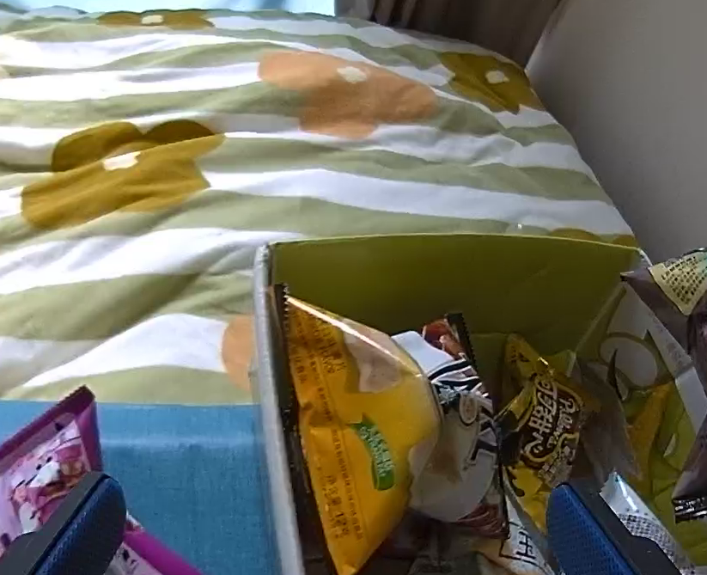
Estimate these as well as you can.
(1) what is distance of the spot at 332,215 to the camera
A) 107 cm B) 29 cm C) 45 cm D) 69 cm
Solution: D
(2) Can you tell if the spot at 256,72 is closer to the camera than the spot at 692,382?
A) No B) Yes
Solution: A
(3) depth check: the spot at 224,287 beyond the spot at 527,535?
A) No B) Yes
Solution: B
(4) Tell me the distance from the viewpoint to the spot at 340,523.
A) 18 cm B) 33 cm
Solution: A
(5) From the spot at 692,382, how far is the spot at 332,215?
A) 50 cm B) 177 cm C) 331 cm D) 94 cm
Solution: A
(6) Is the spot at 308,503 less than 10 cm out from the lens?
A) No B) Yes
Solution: A
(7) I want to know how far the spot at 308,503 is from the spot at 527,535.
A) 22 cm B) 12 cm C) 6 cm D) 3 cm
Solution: B
